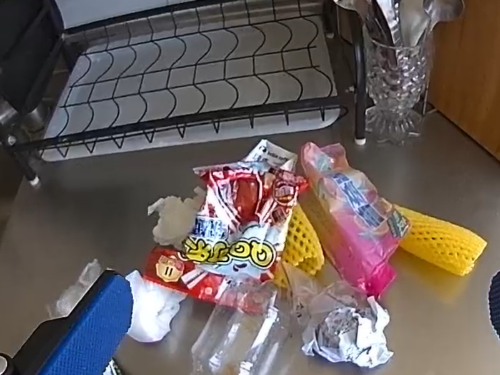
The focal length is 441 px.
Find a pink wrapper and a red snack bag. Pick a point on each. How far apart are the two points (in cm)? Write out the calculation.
Pink wrapper: pixel (354, 225), depth ≈ 36.4 cm
Red snack bag: pixel (237, 233), depth ≈ 35.7 cm
Difference in the image plane ≈ 9.8 cm
Depth difference = 36.4 − 35.7 = 0.7 cm
Distance = √(difference in the image plane² + depth difference²) = √(9.8² + 0.7²) = 9.8 cm
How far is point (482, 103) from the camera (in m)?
0.427
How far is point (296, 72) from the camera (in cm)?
50.7
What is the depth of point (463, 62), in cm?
42.4
